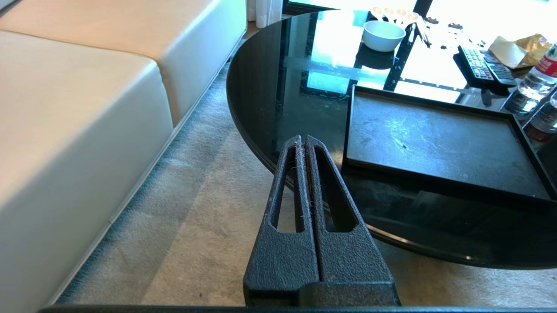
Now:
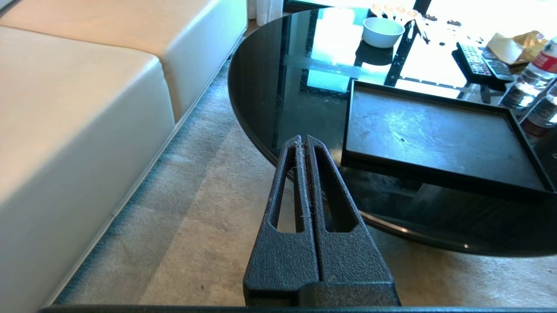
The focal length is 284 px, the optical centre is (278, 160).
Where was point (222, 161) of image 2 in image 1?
[221, 166]
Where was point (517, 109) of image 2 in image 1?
[520, 114]
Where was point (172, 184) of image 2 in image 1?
[170, 189]
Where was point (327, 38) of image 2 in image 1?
[327, 41]
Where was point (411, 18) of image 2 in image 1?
[412, 21]
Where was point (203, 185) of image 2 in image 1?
[202, 190]
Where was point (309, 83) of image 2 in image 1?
[308, 85]
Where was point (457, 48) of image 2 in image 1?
[458, 51]
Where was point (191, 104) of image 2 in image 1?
[189, 108]
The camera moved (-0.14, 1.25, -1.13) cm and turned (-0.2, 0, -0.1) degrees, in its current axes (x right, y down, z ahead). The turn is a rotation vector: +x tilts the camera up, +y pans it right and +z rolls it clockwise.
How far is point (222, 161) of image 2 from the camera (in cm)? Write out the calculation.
Same point in image 1: (221, 166)
Lens distortion: small
Without the rotation = (221, 166) rotated by (0.2, 0, 0.1) degrees = (221, 165)
Parallax in y = 165 - 161 = 4 px, too small to triangulate
Depth ≈ 107.1 cm
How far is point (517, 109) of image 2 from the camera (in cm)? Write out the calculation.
Same point in image 1: (520, 114)
Lens distortion: small
Without the rotation = (520, 114) rotated by (0.2, 0, 0.1) degrees = (520, 113)
Parallax in y = 113 - 109 = 4 px, too small to triangulate
Depth ≈ 66.9 cm
